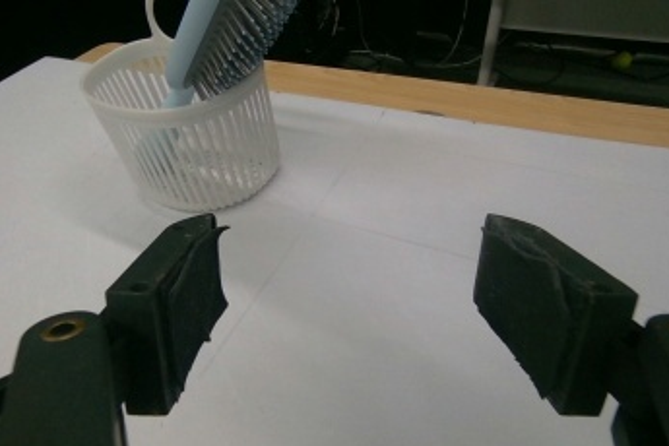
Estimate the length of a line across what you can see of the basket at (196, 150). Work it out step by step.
Physical size: about 16.0 cm
Edge pixels: (111, 55), (266, 184)
Size in pixels = sqrt((266 - 111)^2 + (184 - 55)^2) = 202 px
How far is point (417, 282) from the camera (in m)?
0.258
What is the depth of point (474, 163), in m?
0.327
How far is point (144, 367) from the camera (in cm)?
7.2
